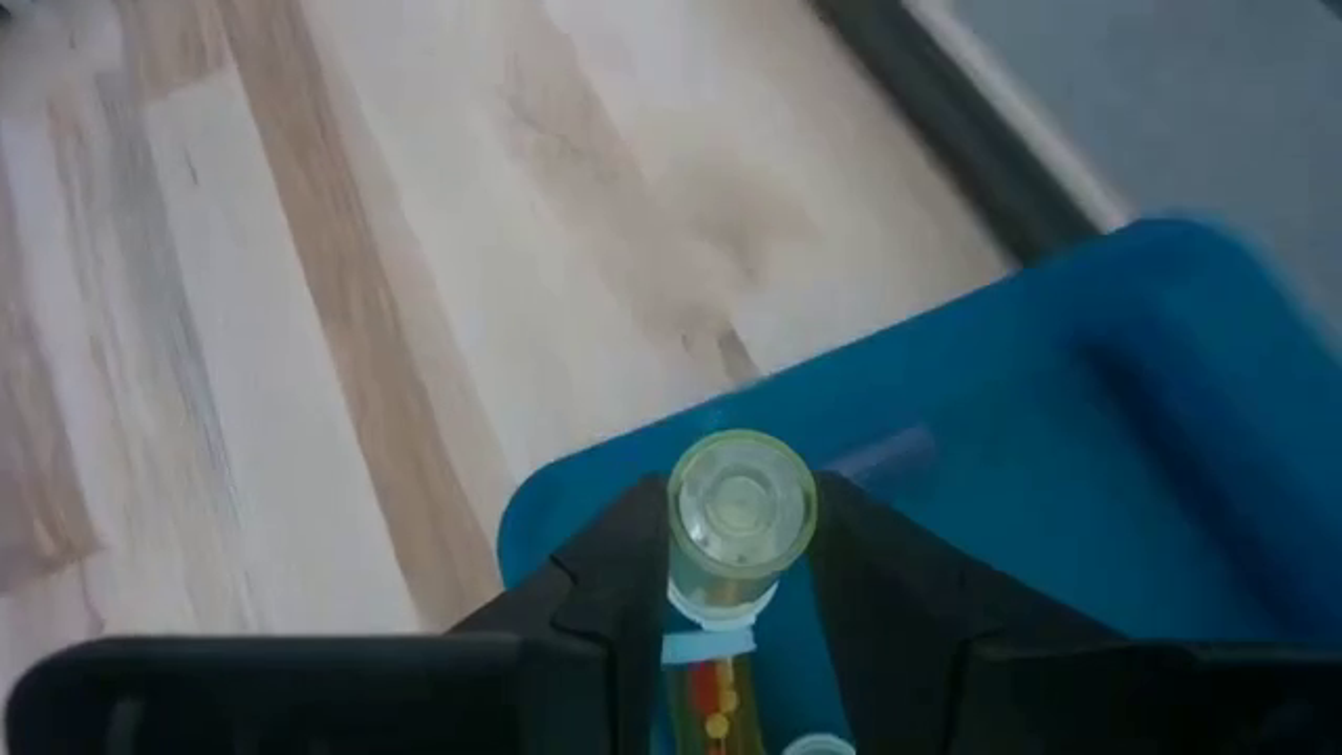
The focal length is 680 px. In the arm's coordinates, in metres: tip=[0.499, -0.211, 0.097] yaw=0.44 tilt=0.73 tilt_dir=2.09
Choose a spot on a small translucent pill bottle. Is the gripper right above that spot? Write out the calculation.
Small translucent pill bottle: at (739, 510)
Spot straight below the gripper: (738, 496)
Gap right in the image ≈ 0.000 m
Gap up in the image ≈ -0.004 m
Image right, in the arm's axes = (cos(yaw), sin(yaw)) = (cos(0.44), sin(0.44)) = (0.905, 0.426)
Image up, in the arm's axes = (-sin(yaw), cos(yaw)) = (-0.426, 0.905)
Move = gap right · image right + gap up · image up = 0.000 · (0.905, 0.426) + (-0.004) · (-0.426, 0.905) = (0.002, -0.004) m
Target = tip + move = (0.499, -0.211) + (0.002, -0.004) = (0.501, -0.215) m
Length of the move = √(0.002² + (-0.004)²) = 0.004 m
Lined up (within 0.02 m)? 0.004 < 0.02, so yes
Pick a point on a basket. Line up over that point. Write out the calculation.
Basket: at (1007, 439)
Spot straight below the gripper: (738, 496)
Gap right in the image ≈ 0.085 m
Gap up in the image ≈ 0.036 m
Image right, in the arm's axes = (cos(yaw), sin(yaw)) = (cos(0.44), sin(0.44)) = (0.905, 0.426)
Image up, in the arm's axes = (-sin(yaw), cos(yaw)) = (-0.426, 0.905)
Move = gap right · image right + gap up · image up = 0.085 · (0.905, 0.426) + 0.036 · (-0.426, 0.905) = (0.062, 0.069) m
Target = tip + move = (0.499, -0.211) + (0.062, 0.069) = (0.561, -0.142) m
Length of the move = √(0.062² + 0.069²) = 0.093 m
Lined up to begin with (within 0.02 m)? 0.093 ≥ 0.02, so no
